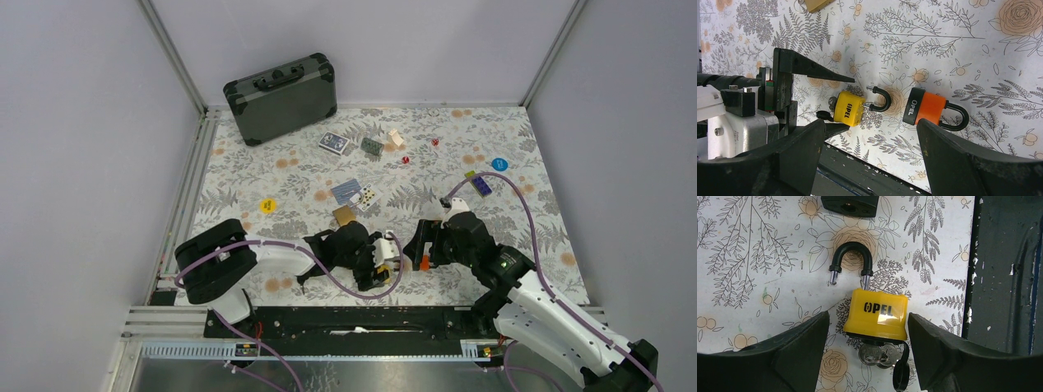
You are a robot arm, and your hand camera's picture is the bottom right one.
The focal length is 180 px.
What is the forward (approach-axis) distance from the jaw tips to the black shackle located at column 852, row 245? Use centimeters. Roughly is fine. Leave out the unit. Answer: 5
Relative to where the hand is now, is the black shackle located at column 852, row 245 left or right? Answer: left
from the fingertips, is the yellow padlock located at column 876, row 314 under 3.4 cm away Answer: yes
